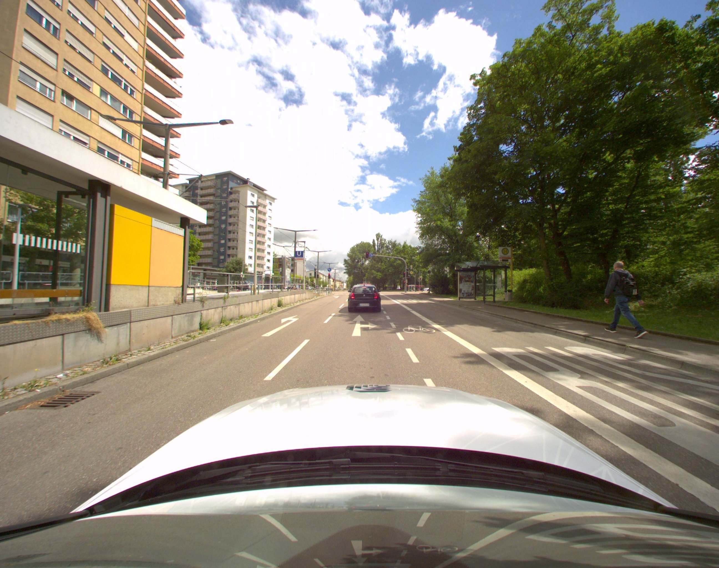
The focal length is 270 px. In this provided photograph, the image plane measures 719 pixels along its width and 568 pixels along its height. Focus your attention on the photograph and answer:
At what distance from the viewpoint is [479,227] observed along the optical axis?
17.4 meters

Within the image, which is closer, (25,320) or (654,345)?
(25,320)

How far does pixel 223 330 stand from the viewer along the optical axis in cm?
818

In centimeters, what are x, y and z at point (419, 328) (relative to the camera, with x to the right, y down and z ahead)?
(181, 149, 881)

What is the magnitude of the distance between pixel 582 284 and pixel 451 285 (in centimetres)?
2062

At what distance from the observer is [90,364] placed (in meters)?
4.71

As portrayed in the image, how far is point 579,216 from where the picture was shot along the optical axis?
14495 millimetres

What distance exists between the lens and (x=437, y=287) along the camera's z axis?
107ft

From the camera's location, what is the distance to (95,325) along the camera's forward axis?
4838 millimetres

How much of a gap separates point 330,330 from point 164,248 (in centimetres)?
492

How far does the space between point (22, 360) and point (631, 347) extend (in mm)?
10556

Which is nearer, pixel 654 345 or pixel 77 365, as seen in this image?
pixel 77 365

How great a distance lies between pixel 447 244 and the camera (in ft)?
89.7

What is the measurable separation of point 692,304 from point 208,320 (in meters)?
17.5

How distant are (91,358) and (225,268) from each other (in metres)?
77.8

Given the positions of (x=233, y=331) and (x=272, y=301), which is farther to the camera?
(x=272, y=301)

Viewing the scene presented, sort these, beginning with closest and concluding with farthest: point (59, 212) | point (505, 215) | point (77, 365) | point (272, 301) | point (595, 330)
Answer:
point (77, 365) < point (595, 330) < point (272, 301) < point (505, 215) < point (59, 212)

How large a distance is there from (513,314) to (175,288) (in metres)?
11.8

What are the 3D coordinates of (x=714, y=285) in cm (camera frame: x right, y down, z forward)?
(1397, 13, 1074)

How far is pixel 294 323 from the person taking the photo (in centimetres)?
1017

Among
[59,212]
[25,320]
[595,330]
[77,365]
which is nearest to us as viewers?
[25,320]

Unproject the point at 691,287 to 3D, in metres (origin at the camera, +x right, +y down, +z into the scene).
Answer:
(13.99, 0.21, 11.51)

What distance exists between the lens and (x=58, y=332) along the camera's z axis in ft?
13.9
